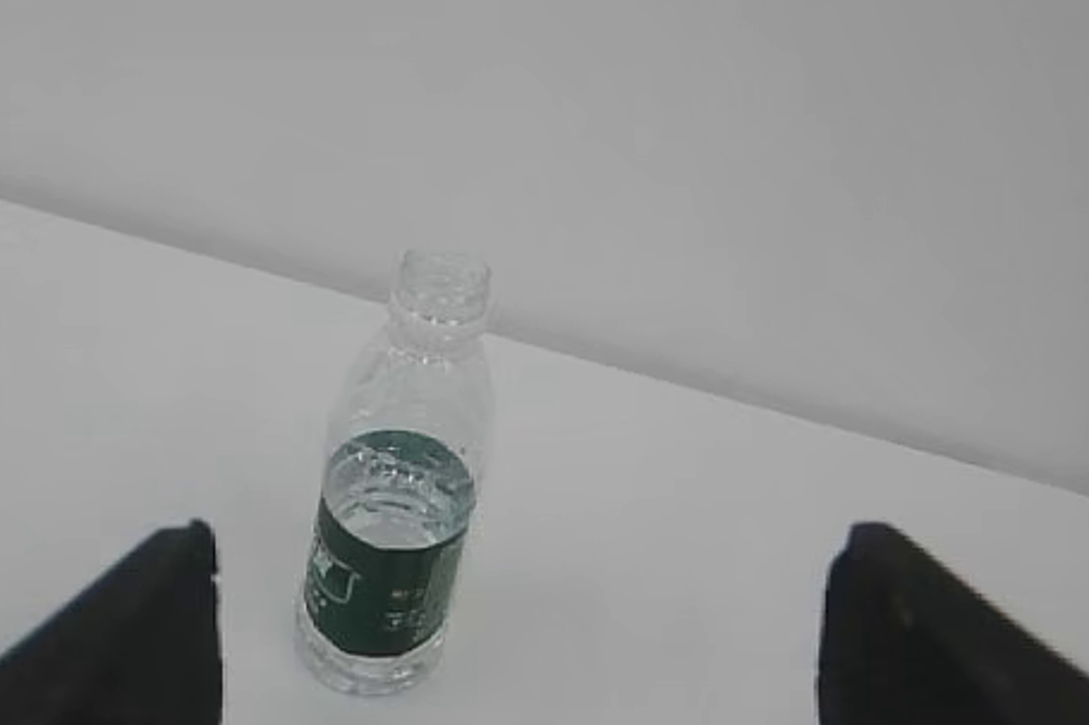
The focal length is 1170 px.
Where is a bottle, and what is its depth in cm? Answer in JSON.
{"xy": [412, 412], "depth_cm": 38.9}
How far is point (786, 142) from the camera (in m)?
0.592
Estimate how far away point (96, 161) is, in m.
0.659
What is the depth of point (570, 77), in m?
0.590
